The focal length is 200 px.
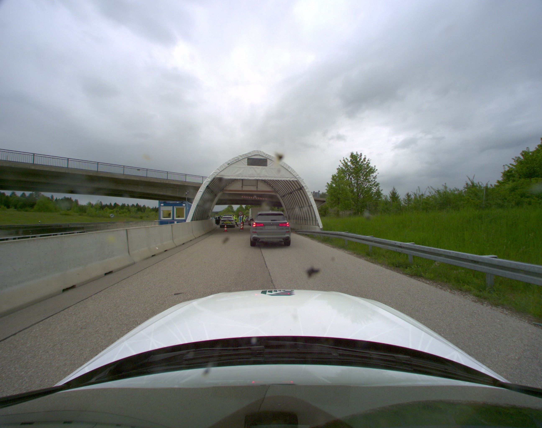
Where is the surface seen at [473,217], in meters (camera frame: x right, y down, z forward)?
(7.26, 0.16, 7.42)

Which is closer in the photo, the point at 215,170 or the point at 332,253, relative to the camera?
the point at 332,253

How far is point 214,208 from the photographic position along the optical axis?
81.9 ft

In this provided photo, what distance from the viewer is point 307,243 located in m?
11.0

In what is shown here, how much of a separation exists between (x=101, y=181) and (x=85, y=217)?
7439cm

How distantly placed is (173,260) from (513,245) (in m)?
10.1

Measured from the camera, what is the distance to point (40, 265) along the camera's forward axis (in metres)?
3.96

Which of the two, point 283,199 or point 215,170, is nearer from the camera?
point 215,170

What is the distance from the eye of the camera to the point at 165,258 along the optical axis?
7318 mm

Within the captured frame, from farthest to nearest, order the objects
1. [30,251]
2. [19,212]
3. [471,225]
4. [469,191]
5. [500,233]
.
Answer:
1. [19,212]
2. [469,191]
3. [471,225]
4. [500,233]
5. [30,251]

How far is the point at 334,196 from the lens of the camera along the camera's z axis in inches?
1047

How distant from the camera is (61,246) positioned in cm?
439

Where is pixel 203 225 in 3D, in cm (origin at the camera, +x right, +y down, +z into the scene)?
(-611, 111, 1749)

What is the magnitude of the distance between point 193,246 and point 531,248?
11631 mm

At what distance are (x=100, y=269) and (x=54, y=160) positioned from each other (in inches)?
1054

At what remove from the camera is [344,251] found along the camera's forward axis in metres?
8.62

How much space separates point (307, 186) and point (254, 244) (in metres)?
8.89

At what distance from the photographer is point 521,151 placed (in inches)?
531

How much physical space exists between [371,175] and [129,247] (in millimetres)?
33092

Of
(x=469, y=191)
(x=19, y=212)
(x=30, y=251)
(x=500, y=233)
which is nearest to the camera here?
(x=30, y=251)

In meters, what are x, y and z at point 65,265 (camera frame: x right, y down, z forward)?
(-4.58, 1.13, 4.43)

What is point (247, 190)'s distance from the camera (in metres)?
26.0
